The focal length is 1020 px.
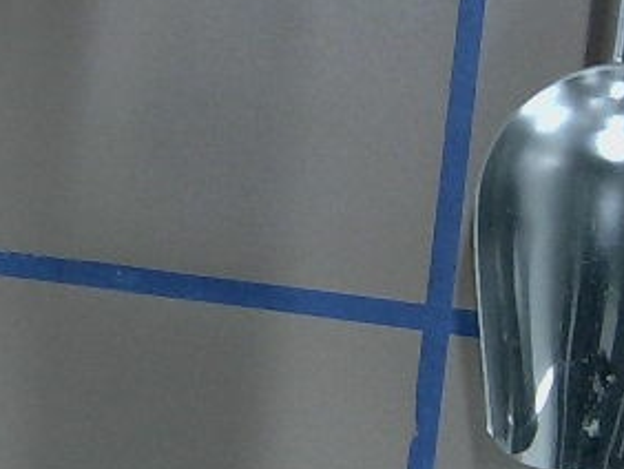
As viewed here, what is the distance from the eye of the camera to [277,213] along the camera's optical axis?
0.39m

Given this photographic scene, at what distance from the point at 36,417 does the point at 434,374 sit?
152 mm

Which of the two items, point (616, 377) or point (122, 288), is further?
point (122, 288)

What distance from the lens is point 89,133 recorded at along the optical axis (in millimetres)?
397

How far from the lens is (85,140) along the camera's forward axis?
0.40 metres

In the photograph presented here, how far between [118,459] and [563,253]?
0.18m

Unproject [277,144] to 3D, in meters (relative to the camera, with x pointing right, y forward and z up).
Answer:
(-0.013, 0.396, 0.035)

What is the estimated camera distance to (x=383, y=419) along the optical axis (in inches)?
15.27

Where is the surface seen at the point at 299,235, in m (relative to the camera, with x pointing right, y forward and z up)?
(-0.005, 0.393, 0.000)

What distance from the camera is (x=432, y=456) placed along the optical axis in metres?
0.39

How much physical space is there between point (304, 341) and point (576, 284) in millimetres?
102

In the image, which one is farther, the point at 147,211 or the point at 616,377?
the point at 147,211

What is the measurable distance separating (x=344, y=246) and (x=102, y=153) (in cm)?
10.1

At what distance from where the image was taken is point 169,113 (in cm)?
39.7

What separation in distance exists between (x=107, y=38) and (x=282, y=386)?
0.15m

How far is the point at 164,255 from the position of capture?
0.39 metres

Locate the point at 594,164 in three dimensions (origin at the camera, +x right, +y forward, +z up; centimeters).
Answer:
(9.5, 35.1, 2.4)

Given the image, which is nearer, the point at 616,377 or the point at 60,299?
the point at 616,377

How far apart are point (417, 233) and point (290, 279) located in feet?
0.17

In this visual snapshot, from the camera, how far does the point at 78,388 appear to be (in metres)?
0.39

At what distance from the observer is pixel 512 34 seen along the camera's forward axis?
1.309 feet
